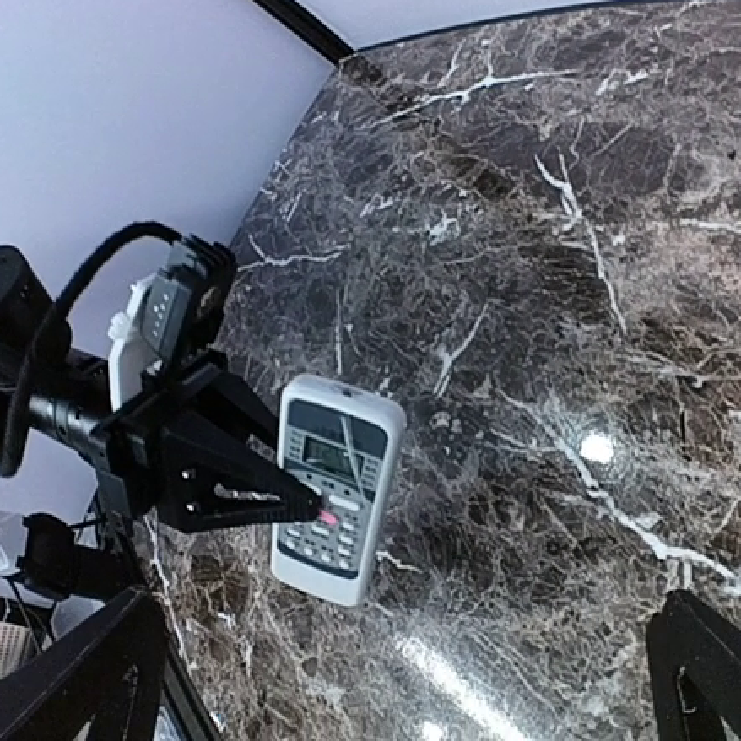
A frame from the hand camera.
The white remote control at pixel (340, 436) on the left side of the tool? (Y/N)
Y
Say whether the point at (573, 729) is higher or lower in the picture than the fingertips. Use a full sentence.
In the picture, the point at (573, 729) appears lower than the fingertips.
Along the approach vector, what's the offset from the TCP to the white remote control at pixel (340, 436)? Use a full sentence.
Moving straight along its axis, the tool tip reaches the level of the white remote control at pixel (340, 436) after 5.4 in.
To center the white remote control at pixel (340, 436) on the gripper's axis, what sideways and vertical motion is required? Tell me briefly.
Move the gripper 1.2 in left and 2.1 in down.
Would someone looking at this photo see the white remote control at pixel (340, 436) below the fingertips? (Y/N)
N.
